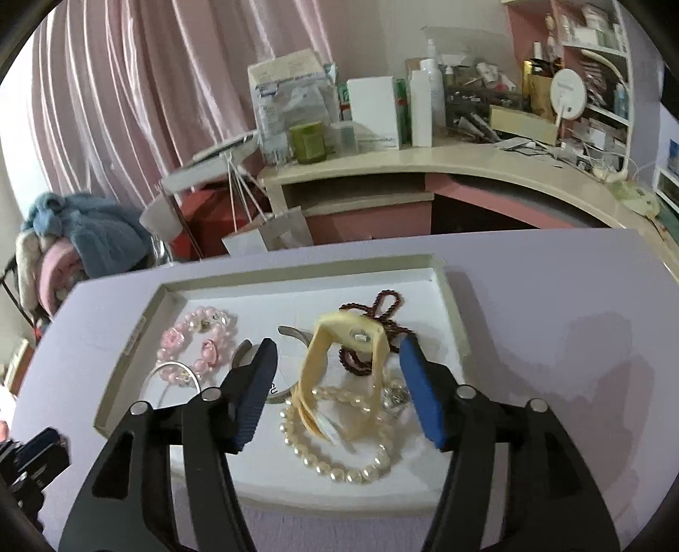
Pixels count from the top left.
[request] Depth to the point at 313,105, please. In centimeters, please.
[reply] 52.9 centimeters
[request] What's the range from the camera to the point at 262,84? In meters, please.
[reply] 0.541 meters
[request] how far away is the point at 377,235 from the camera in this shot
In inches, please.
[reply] 26.2 inches
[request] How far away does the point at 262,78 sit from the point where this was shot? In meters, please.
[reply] 0.538 meters
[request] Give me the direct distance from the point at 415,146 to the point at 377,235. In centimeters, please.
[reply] 25.7 centimeters
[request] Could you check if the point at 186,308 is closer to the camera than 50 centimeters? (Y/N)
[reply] Y
